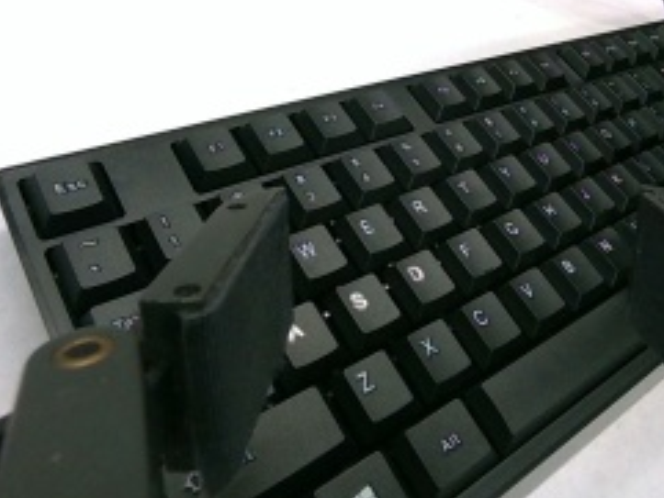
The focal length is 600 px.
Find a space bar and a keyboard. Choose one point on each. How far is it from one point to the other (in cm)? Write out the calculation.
Space bar: at (524, 397), depth ≈ 15.2 cm
Keyboard: at (461, 174), depth ≈ 19.3 cm
Offset across the image ≈ 5.9 cm
Depth offset = 19.3 − 15.2 = 4.1 cm
Straight-line distance = √(offset across the image² + depth offset²) = √(5.9² + 4.1²) = 7.2 cm
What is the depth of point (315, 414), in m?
0.133
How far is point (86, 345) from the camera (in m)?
0.067
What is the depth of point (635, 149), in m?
0.238
